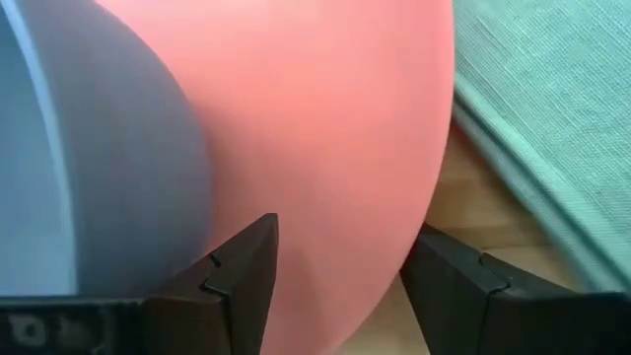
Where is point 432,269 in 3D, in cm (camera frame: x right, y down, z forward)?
(2.9, 2.3, 8.0)

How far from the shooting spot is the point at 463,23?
91 millimetres

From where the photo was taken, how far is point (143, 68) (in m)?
0.09

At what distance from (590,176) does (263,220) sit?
89 millimetres

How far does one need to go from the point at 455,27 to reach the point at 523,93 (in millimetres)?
27

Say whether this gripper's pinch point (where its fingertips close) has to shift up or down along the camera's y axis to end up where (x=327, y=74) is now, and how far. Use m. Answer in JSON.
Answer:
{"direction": "up", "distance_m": 0.053}

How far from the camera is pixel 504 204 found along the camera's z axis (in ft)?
0.31

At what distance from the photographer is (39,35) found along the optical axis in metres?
0.06

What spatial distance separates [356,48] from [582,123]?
0.07m

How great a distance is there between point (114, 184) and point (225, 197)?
0.06 m

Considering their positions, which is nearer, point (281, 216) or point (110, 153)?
point (110, 153)

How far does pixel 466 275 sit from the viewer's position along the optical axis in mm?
66

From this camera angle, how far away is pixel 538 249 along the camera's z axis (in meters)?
0.09

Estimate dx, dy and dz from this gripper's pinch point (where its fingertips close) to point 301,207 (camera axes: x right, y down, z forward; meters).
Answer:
(-0.015, -0.008, 0.004)

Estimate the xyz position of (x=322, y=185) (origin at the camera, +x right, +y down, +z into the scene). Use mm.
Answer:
(3, 3, 108)

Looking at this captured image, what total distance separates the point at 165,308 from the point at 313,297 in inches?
3.12

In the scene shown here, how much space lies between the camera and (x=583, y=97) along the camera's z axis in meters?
0.08

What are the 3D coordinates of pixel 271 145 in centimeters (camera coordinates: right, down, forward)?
(-1.6, -1.2, 11.8)

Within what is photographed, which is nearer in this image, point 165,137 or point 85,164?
point 85,164

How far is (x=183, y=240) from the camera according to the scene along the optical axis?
0.09 meters

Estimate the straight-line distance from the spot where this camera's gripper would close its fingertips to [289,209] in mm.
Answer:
22

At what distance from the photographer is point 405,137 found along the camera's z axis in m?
0.09

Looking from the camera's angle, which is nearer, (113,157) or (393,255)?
(113,157)

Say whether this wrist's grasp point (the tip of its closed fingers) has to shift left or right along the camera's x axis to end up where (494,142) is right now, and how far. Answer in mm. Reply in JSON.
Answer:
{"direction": "right", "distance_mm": 40}
